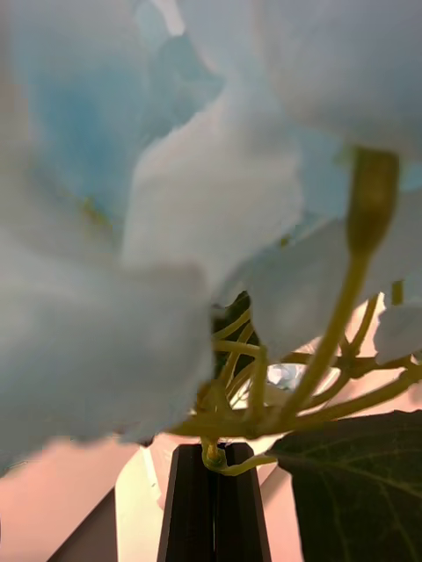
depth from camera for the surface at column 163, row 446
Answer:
0.68 meters
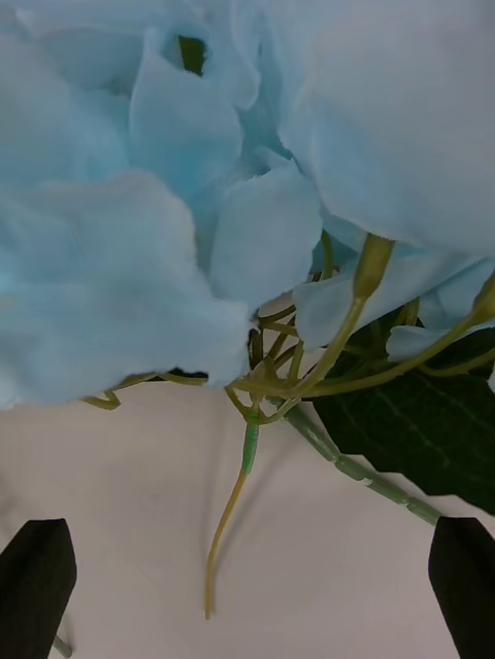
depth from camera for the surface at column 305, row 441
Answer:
0.15 meters
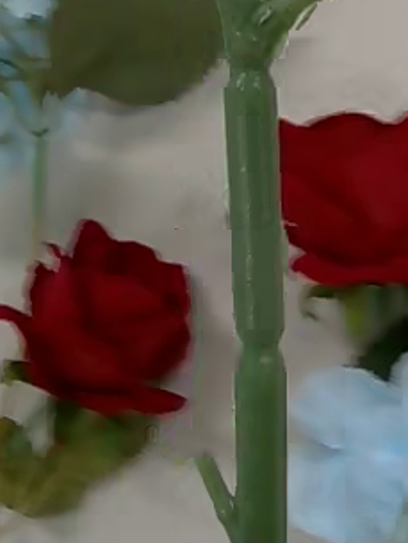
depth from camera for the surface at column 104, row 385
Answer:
0.28 meters
